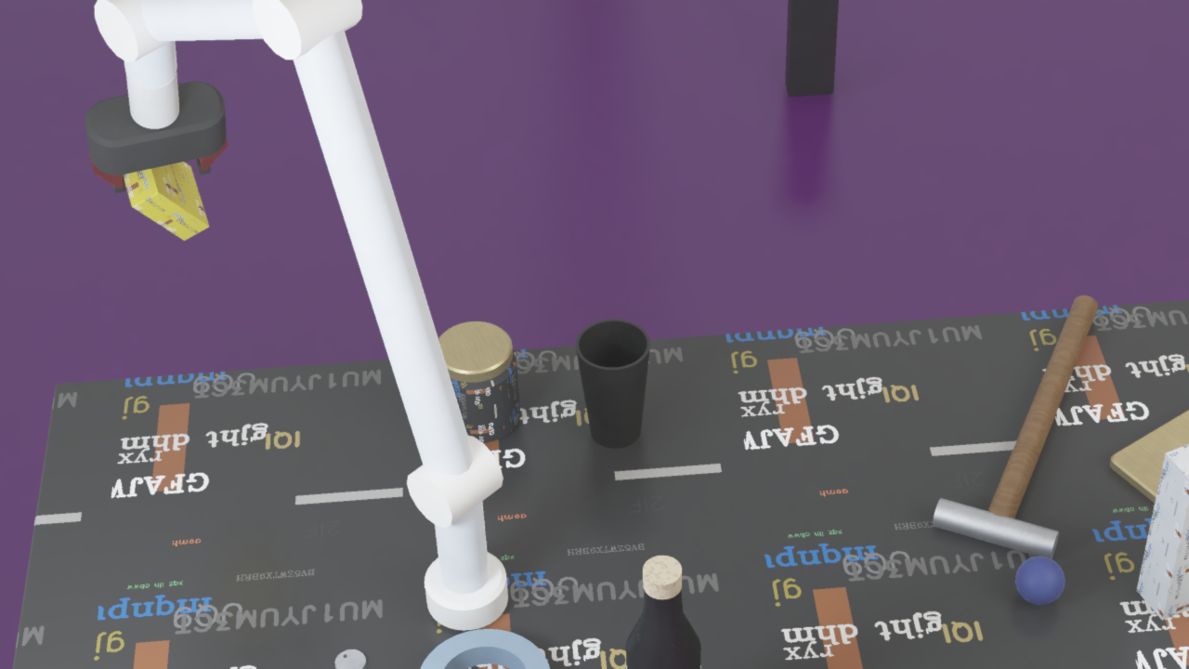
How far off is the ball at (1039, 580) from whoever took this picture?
1.91 meters.

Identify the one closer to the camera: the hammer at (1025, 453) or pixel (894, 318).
The hammer at (1025, 453).

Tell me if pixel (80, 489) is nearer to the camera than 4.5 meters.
Yes.

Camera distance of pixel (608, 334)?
2.07 meters.

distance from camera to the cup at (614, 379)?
2.02 meters.

